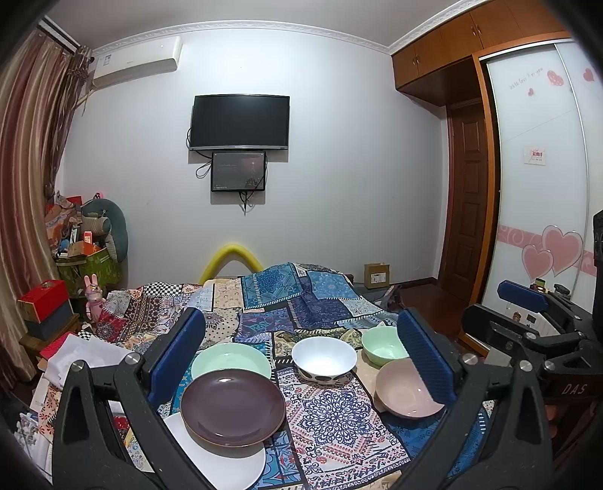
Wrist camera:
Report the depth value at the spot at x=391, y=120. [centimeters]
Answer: Around 183.0 cm.
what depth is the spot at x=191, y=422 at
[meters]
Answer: Roughly 0.269 m from the viewpoint.
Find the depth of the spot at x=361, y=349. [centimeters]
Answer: Roughly 54.7 cm.
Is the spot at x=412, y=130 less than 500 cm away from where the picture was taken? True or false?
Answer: true
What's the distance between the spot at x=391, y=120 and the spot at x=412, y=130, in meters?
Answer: About 0.269 m.
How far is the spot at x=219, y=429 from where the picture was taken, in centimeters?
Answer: The depth is 27.7 cm.
